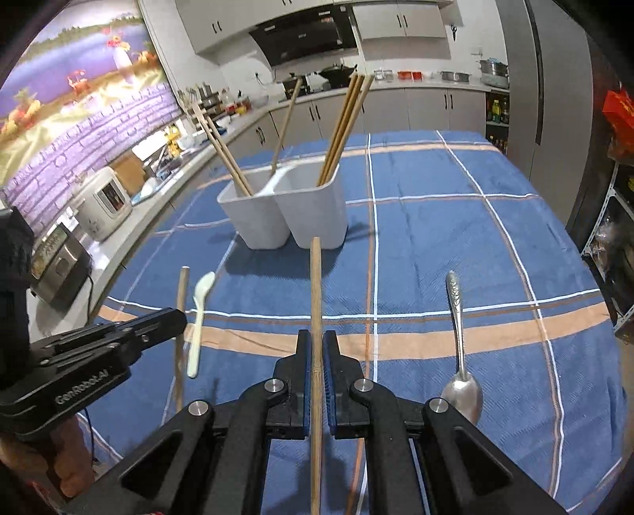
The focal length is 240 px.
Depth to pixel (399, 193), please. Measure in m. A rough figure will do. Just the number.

0.35

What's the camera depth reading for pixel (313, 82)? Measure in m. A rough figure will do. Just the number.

1.86

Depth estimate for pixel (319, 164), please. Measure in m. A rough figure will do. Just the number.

0.28

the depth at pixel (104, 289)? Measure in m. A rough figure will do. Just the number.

0.58

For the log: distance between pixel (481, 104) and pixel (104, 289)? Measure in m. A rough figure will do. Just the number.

2.75

